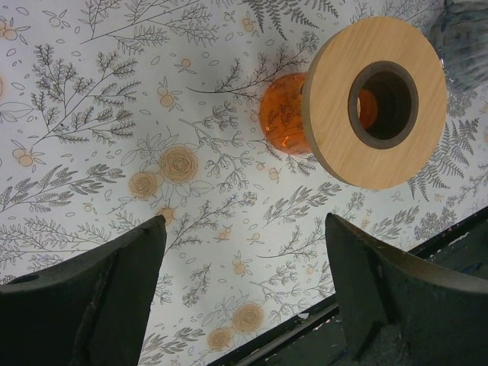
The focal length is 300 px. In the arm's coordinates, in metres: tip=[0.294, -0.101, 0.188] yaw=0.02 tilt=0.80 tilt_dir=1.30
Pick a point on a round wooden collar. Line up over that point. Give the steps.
Round wooden collar: pixel (382, 56)
Going straight down, the gripper lands at: (198, 185)
Error right in the picture ~ 0.110 m
Error up in the picture ~ 0.101 m
Picture right, in the arm's axes = (cos(yaw), sin(yaw)) = (cos(0.02), sin(0.02)) = (1.000, 0.020)
Picture up, in the arm's axes = (-sin(yaw), cos(yaw)) = (-0.020, 1.000)
Move = error right * picture right + error up * picture up = 0.110 * (1.000, 0.020) + 0.101 * (-0.020, 1.000) = (0.108, 0.103) m
Target = tip + move = (0.294, -0.101) + (0.108, 0.103) = (0.402, 0.002) m
Length of the move = sqrt(0.108**2 + 0.103**2) = 0.149 m
Already lined up (within 0.02 m)? 0.149 >= 0.02, so no
